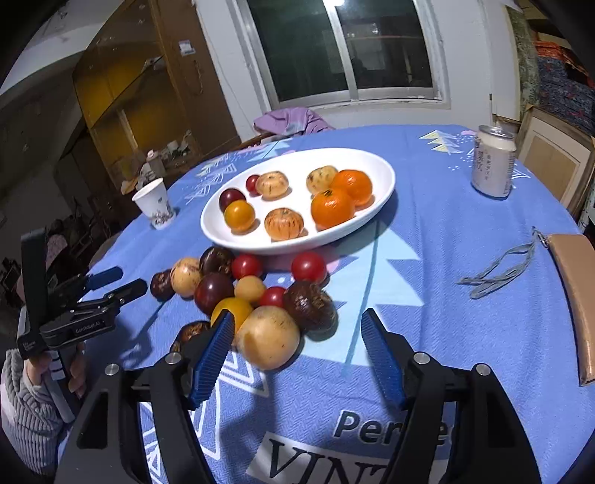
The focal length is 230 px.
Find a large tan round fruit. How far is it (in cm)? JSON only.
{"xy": [267, 338], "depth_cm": 13.5}
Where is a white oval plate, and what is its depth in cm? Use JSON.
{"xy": [296, 165], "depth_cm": 37.3}
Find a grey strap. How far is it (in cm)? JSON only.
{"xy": [486, 285], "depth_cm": 14.4}
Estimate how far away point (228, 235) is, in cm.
27.1
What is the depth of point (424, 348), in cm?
12.9
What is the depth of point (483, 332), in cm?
11.9
